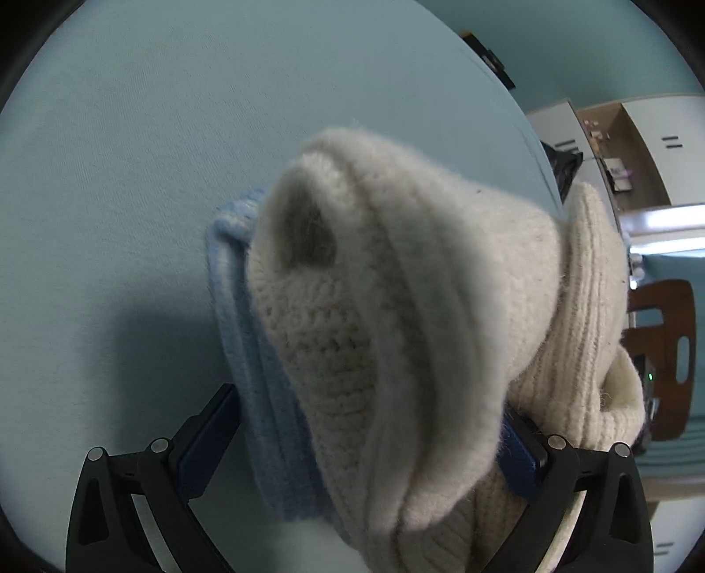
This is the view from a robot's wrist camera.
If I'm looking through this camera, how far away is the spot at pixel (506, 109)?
0.306 m
